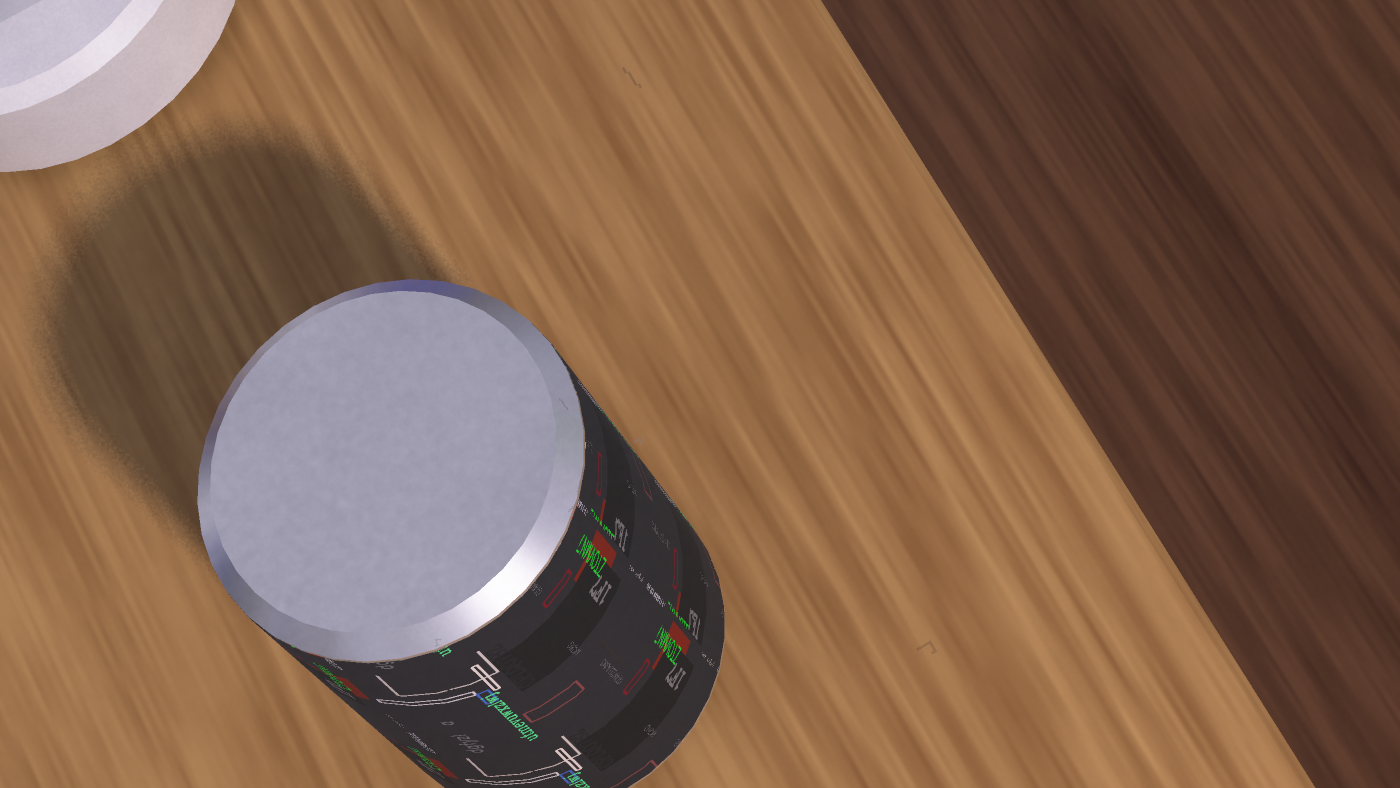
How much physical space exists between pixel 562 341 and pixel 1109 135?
0.71 m

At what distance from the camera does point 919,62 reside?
5.115ft

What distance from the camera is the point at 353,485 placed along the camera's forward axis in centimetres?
71.8

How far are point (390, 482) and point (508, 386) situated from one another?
0.090 feet

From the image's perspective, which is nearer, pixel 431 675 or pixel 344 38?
pixel 431 675

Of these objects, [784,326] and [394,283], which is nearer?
[394,283]

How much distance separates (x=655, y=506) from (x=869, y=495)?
6.6cm

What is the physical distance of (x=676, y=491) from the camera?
2.701 feet

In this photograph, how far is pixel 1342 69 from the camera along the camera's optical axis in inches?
59.50

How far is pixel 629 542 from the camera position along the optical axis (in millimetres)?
740

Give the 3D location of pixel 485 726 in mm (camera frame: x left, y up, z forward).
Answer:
(40, -62, 746)

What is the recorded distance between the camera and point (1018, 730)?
0.79 m

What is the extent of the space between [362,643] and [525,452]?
45 mm

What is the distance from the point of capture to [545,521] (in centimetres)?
70.7

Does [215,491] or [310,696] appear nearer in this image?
[215,491]

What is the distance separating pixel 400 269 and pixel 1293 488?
662mm

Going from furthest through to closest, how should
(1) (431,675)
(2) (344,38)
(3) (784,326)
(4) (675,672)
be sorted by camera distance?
(2) (344,38)
(3) (784,326)
(4) (675,672)
(1) (431,675)

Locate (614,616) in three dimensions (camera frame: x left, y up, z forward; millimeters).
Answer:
(16, -42, 742)

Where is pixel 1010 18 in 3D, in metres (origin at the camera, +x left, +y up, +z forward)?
(-0.121, 0.147, 1.556)

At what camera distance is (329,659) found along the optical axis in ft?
2.34

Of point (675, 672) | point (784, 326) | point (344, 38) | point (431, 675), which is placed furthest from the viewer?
point (344, 38)

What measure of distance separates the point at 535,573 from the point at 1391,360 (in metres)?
0.81

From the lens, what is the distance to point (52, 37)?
33.94 inches
